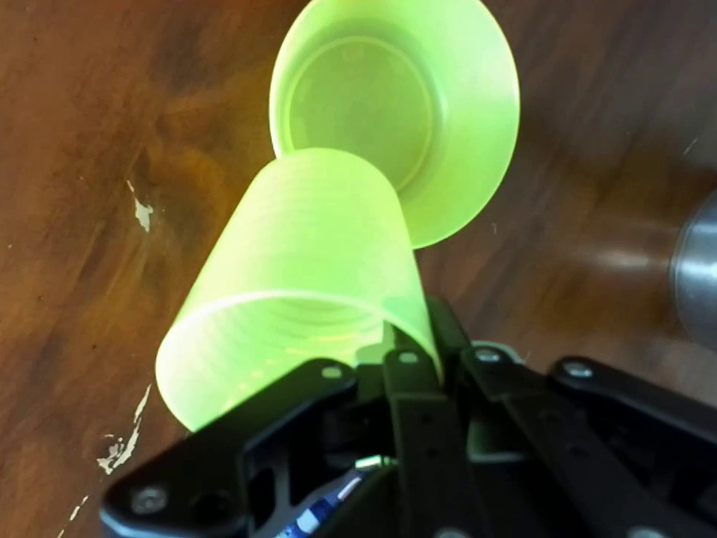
Input: Say which is nearer to the lens: the yellow bowl at pixel (x=393, y=105) or the spot at pixel (x=237, y=397).
Output: spot at pixel (x=237, y=397)
Input: Distance of the yellow cup at pixel (x=303, y=239) from the lens in cm? Leave out the unit.
Output: 14.9
Input: Tell me: the spot at pixel (x=258, y=156) or the spot at pixel (x=576, y=63), which is nearer the camera?
Output: spot at pixel (x=258, y=156)
Input: Could you estimate how far the spot at pixel (x=243, y=394) is from the camera in cm? Leave out the unit.
Output: 17.0
Input: With the spot at pixel (x=381, y=288) as zero, what's the depth of the spot at pixel (x=134, y=298) in cm? Leave out the unit.
Output: 11.4
Input: How far away does the spot at pixel (x=486, y=292) sit from the point where this was shot in cm? Leave out the unit.
Output: 33.6
Input: Now find how far the spot at pixel (x=576, y=63) is from the yellow bowl at pixel (x=393, y=105). In cm, please. Leave out the unit.
Output: 12.2
